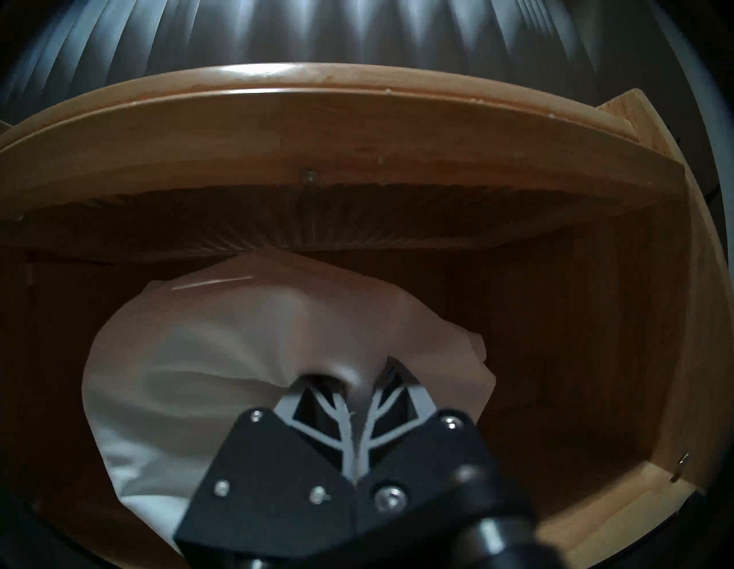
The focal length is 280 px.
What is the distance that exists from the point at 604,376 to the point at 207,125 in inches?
9.83

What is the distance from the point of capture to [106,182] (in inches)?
3.13

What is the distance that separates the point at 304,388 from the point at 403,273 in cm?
31.8

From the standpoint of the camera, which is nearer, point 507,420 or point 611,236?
point 611,236

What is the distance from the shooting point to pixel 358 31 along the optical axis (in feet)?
3.186

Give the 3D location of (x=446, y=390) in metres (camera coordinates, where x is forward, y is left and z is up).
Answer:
(0.133, -0.041, -0.053)

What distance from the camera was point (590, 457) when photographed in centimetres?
14.2

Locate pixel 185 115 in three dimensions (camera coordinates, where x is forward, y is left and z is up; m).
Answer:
(0.066, 0.048, 0.045)

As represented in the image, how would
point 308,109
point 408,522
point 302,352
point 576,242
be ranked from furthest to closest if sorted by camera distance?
point 576,242, point 302,352, point 308,109, point 408,522

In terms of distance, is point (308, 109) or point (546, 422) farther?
point (546, 422)

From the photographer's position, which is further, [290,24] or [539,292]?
[290,24]

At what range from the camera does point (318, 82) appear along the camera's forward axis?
0.222 feet

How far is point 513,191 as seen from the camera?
113mm

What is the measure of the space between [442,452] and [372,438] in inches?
0.86

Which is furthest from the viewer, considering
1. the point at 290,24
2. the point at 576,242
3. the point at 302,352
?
the point at 290,24

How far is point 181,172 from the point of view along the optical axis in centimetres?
8.2

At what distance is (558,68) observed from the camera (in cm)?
103.3

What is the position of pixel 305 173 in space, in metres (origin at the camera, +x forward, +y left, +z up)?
(0.088, 0.019, 0.036)

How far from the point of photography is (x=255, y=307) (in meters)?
0.103

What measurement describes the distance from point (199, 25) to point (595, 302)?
1.484 meters

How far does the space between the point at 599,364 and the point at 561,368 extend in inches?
1.58

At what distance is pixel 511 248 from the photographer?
0.262 metres

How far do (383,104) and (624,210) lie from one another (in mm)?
160
